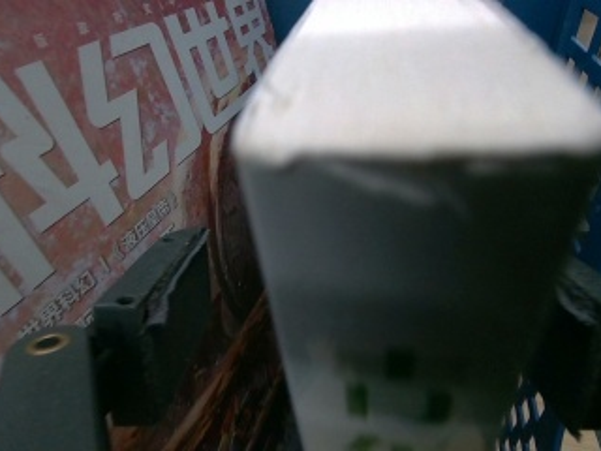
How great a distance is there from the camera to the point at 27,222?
88 mm

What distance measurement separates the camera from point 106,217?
107 mm

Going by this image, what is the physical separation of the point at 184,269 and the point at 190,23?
100 mm

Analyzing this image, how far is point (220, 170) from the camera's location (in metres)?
0.156

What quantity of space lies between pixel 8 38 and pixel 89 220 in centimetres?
4.2

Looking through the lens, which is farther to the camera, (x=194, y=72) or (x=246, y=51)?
(x=246, y=51)

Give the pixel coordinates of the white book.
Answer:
[421,233]

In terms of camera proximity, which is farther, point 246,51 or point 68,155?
point 246,51

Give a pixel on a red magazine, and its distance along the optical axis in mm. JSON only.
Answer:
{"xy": [55, 170], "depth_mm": 94}

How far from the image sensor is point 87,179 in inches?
4.01

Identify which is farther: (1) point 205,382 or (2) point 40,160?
(1) point 205,382

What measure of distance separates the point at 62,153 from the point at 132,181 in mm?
22

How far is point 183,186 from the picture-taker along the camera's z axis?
135 mm

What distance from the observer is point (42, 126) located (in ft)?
0.299

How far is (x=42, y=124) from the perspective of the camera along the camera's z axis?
0.091 meters

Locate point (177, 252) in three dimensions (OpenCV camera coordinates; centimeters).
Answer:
(-2.5, 0.6, 8.3)

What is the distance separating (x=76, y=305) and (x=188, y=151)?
2.39 inches

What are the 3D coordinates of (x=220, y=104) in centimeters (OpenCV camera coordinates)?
(-3.0, -4.6, 15.5)

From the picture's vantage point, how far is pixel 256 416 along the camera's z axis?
183 millimetres
